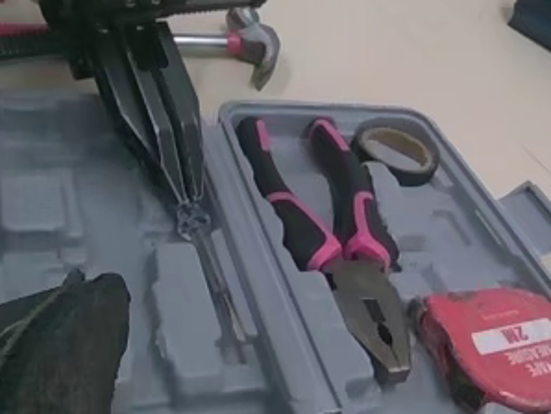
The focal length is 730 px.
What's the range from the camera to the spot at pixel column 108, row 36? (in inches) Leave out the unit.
11.8

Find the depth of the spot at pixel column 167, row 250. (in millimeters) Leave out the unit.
257

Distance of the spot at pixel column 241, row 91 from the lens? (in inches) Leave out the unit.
15.6

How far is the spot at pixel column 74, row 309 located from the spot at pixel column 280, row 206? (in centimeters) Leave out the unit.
21.0

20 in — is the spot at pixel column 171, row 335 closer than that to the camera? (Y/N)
Y

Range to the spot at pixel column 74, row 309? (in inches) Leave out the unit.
3.3

